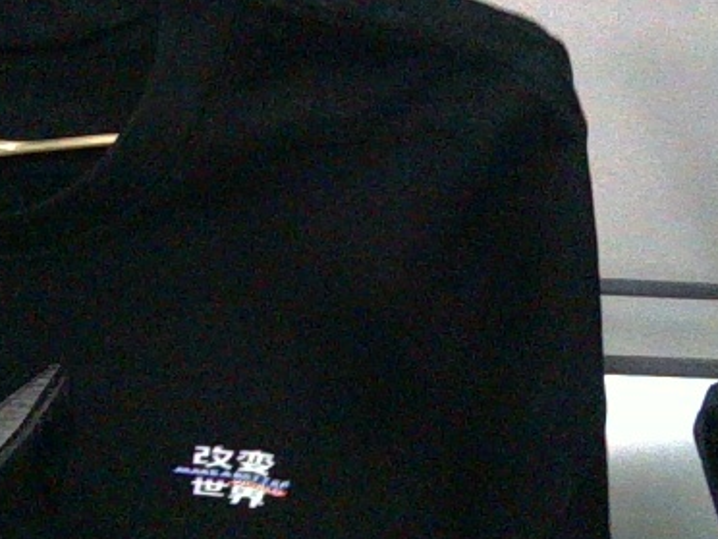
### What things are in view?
Black shirt, gold-coloured hanger, dark horizontal bars, gripper tip

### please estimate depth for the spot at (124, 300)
~242 mm

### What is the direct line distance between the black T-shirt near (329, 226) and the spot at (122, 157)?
~65 mm

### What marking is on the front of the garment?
It has white Chinese characters with small blue and red lettering across them.

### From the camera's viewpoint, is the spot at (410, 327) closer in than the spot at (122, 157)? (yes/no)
no

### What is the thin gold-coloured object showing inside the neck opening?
Part of a clothes hanger

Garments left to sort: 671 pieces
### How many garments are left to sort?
671 pieces

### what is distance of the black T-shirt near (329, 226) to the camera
~236 mm

